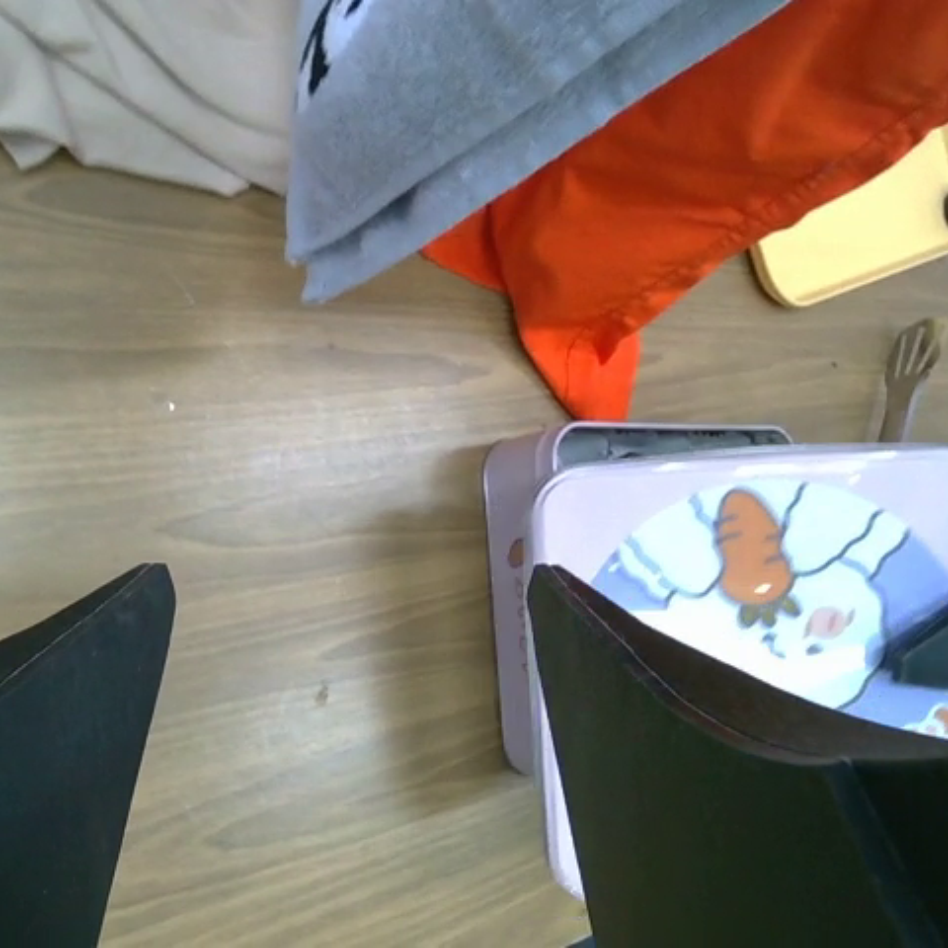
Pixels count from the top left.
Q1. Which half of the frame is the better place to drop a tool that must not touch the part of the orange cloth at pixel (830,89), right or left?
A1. Left.

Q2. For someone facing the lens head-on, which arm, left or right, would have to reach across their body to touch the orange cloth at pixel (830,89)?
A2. Right.

